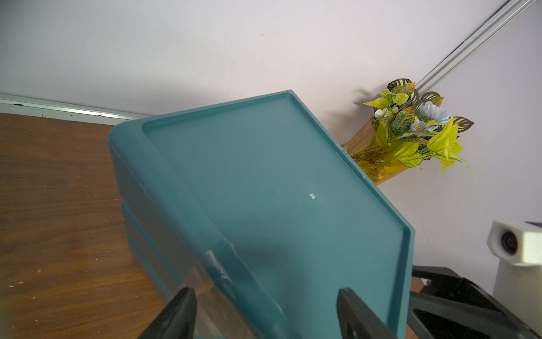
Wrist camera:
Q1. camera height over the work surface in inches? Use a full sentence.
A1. The lens's height over the work surface is 12.6 inches.

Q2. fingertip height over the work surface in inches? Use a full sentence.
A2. The fingertips are 8.9 inches off the work surface.

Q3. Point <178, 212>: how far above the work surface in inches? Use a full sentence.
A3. Point <178, 212> is 8.7 inches above the work surface.

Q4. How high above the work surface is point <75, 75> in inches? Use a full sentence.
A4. Measured up from the work surface, point <75, 75> is at 2.0 inches.

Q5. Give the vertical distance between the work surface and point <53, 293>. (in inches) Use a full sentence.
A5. Point <53, 293> is 0.0 inches above the work surface.

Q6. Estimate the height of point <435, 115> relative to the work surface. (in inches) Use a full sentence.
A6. Relative to the work surface, the height of point <435, 115> is 10.6 inches.

